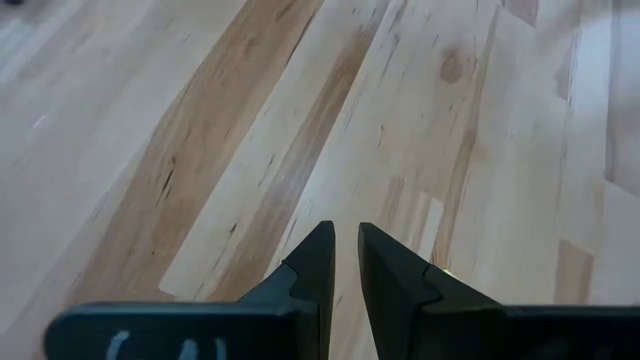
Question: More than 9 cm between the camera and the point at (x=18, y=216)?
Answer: Yes

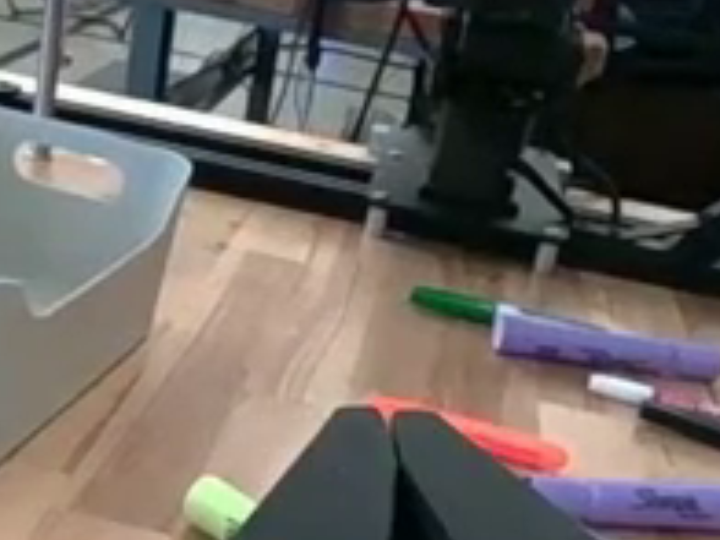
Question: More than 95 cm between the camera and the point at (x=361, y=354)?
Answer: No

